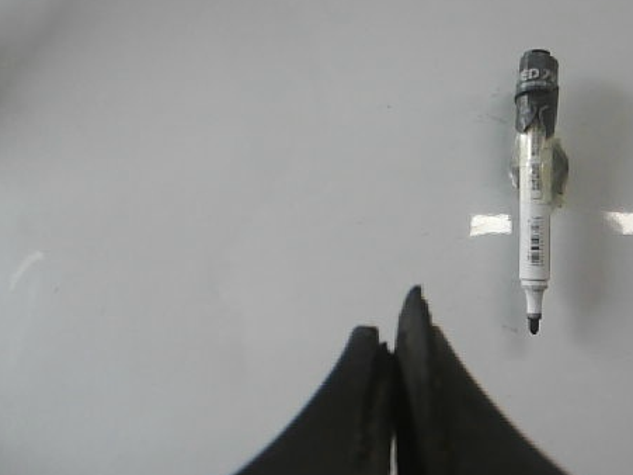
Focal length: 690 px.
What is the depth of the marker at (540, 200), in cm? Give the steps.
Real span ≈ 13.1 cm
Edge pixels: (540, 49), (540, 322)
Apparent span = 322 − 49 = 273 px
Distance from the camera = focal length × real span ÷ apparent span = 690 × 13.1 ÷ 273 = 33.1 cm
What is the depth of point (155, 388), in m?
0.353
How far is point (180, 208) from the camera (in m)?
0.362
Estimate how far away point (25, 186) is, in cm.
36.7
